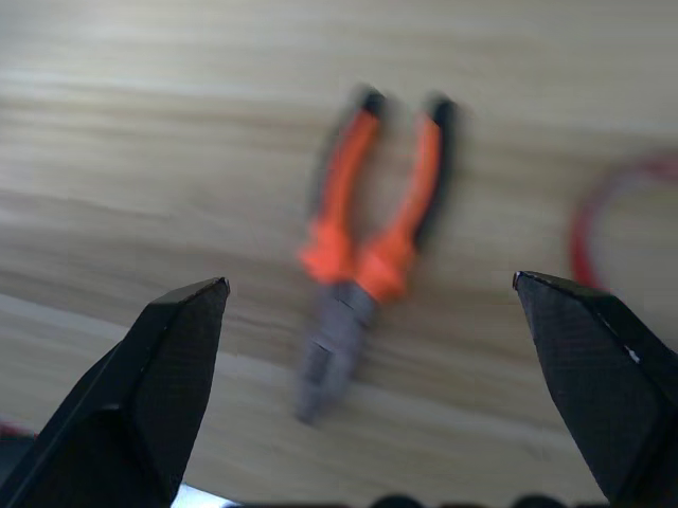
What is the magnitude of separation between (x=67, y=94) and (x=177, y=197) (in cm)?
12.0

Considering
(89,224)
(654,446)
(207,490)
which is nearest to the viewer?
(654,446)

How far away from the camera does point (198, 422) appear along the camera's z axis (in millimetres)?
81

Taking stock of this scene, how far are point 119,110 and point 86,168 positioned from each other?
4.1 centimetres

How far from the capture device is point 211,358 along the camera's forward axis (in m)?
0.091

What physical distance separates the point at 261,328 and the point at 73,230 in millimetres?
122

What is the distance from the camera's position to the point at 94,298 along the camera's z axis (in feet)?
0.678

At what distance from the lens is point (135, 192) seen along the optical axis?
226mm

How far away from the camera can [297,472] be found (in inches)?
6.50

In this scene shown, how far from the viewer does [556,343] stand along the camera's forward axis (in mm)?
86

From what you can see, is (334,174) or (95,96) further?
(95,96)

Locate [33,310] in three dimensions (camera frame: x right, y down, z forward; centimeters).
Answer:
(-15.2, 2.9, 21.0)

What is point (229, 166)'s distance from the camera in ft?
0.726

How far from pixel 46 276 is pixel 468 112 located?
0.234 meters

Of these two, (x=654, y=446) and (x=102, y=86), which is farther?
(x=102, y=86)

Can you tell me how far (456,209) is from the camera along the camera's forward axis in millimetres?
191

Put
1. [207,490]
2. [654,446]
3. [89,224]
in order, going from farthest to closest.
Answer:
[89,224]
[207,490]
[654,446]

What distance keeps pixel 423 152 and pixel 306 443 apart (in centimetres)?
13.5

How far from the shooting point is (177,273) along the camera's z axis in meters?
0.203

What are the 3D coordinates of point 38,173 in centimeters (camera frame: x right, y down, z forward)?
(-17.2, -4.7, 24.2)

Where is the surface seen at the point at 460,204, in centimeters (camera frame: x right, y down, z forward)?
(5.8, -2.2, 19.2)

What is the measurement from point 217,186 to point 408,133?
10.2 cm

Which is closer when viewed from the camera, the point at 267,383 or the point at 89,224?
the point at 267,383
